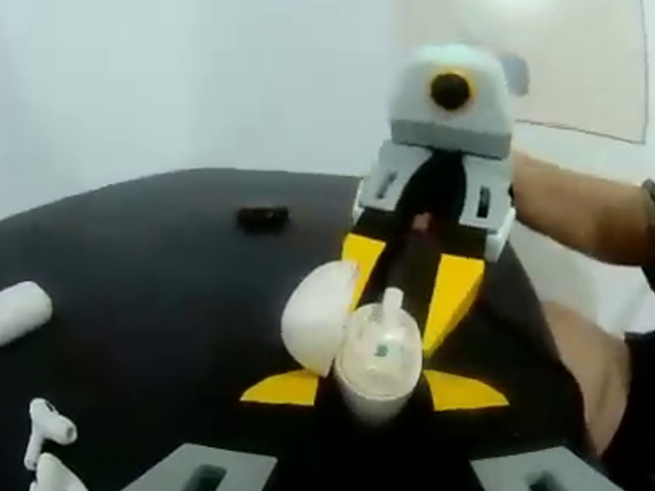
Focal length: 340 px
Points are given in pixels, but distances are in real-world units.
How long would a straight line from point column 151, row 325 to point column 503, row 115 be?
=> 9.2 inches.
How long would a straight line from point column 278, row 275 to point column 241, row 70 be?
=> 27.1 inches.
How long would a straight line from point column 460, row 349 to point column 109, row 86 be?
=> 29.2 inches.
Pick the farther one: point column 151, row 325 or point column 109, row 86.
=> Point column 109, row 86.
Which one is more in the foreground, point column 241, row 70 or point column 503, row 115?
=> Point column 503, row 115.
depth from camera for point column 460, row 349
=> 6.3 inches.
